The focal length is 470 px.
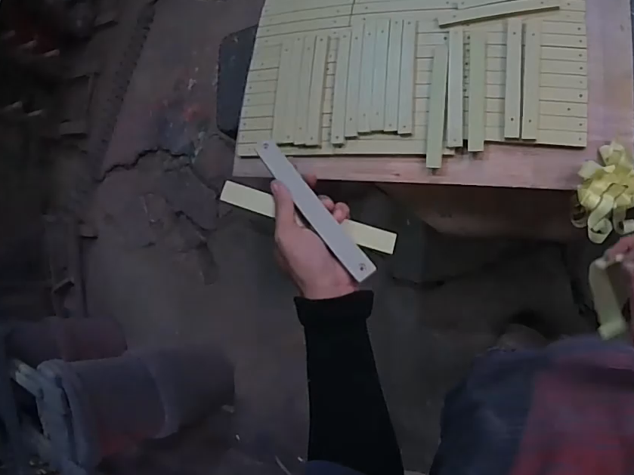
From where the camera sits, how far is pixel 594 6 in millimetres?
509

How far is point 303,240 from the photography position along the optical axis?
1.346ft

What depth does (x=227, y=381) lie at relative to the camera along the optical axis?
74.77 inches

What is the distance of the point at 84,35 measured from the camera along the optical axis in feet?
8.801

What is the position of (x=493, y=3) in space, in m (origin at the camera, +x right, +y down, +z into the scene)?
(0.232, -0.338, 0.569)

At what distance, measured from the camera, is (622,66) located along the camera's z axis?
0.494 metres

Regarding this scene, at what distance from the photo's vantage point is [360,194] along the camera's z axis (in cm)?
154.6

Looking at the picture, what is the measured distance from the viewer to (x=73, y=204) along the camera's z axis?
2.539 m

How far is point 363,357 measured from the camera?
40.7cm

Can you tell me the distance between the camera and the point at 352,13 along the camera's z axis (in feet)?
2.223

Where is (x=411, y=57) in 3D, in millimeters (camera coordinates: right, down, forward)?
(125, -256, 618)

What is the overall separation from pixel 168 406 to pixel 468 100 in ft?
4.913

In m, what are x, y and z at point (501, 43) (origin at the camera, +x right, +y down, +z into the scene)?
(0.241, -0.270, 0.562)
